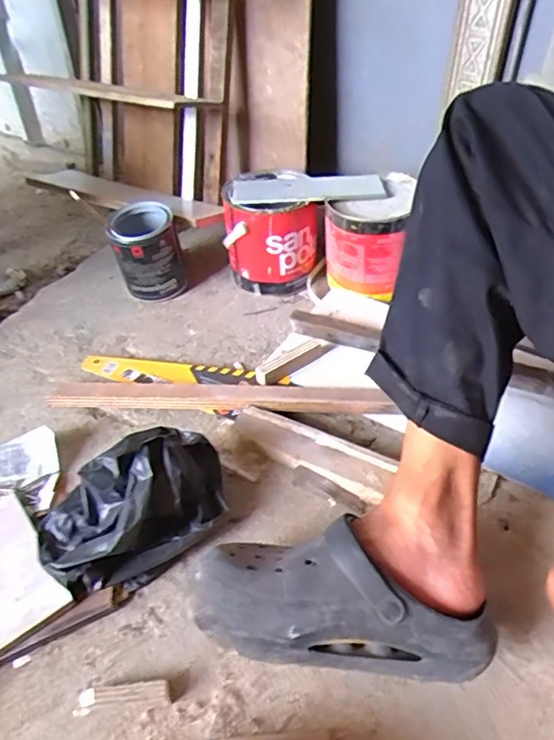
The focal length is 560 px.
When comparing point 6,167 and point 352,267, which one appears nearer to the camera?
point 352,267

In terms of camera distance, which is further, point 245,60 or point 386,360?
point 245,60

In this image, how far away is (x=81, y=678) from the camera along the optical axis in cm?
51.5

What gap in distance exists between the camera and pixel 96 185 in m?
1.00

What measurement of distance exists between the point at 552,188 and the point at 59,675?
0.62 metres

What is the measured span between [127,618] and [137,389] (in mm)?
305

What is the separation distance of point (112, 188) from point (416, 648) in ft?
2.89

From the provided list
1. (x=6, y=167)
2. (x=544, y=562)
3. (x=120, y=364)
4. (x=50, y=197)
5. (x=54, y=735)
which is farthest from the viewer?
(x=6, y=167)

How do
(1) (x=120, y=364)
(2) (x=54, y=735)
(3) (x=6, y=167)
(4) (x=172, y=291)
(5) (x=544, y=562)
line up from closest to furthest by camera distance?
(2) (x=54, y=735) < (5) (x=544, y=562) < (1) (x=120, y=364) < (4) (x=172, y=291) < (3) (x=6, y=167)

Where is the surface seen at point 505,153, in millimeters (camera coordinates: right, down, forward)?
(202, -191, 490)

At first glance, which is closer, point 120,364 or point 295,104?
point 120,364

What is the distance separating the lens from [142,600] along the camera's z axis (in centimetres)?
56.9

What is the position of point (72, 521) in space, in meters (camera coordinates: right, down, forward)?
(-0.218, 0.161, 0.592)

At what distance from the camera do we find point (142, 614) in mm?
559

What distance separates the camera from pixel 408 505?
19.52 inches

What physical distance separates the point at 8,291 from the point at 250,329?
469 millimetres

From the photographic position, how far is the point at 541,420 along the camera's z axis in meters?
0.72

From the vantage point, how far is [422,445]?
1.706 ft

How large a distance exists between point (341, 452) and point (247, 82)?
74.4 centimetres

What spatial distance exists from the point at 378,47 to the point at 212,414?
73.9cm

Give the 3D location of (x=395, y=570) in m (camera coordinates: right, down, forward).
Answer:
(0.103, 0.174, 0.482)

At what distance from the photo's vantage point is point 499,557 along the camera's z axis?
60.0cm

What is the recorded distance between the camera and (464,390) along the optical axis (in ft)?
1.66
